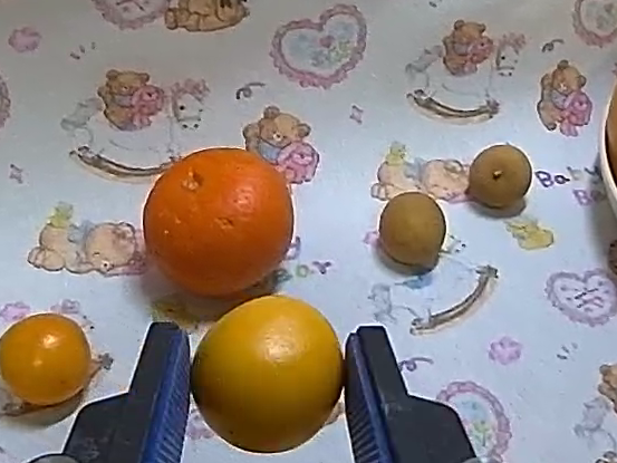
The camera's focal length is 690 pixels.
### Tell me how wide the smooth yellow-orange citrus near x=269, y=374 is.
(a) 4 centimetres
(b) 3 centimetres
(b)

